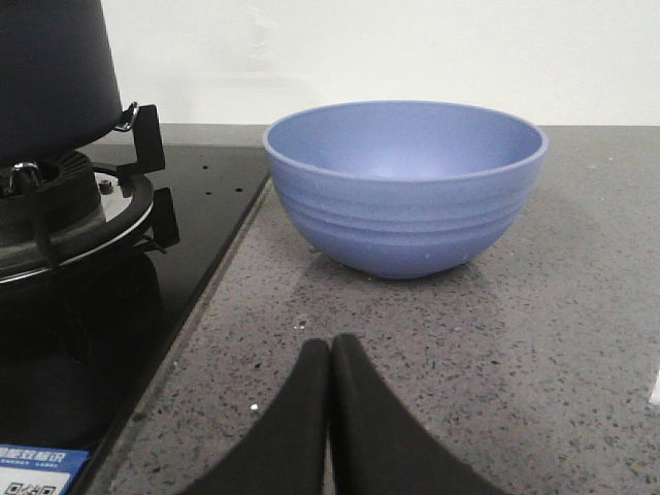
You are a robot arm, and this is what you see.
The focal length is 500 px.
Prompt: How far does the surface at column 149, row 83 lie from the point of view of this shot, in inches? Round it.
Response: 22 in

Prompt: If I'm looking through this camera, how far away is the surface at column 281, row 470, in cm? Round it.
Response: 7 cm

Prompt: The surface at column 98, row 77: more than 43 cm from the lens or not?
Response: No

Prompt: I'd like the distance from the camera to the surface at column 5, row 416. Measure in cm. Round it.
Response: 19 cm

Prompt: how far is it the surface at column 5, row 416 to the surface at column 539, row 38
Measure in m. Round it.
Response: 0.56 m

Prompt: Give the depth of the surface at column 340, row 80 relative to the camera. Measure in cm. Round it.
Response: 56 cm

